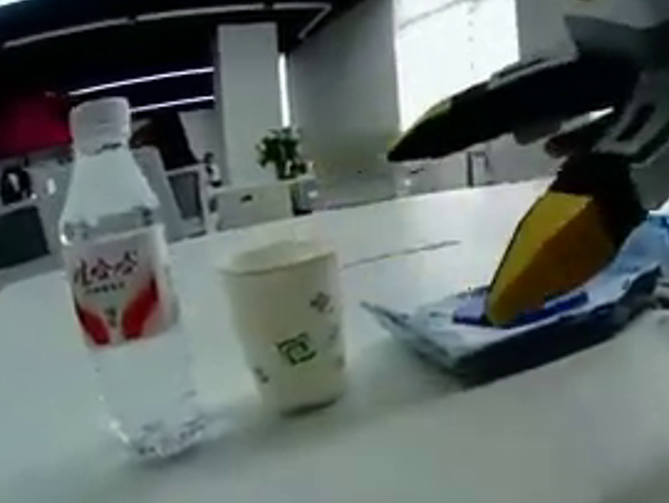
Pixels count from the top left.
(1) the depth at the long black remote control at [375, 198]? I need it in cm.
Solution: not visible
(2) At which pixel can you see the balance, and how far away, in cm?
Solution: not in view
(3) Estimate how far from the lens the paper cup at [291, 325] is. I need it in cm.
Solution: 27
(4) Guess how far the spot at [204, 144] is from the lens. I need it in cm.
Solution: 626
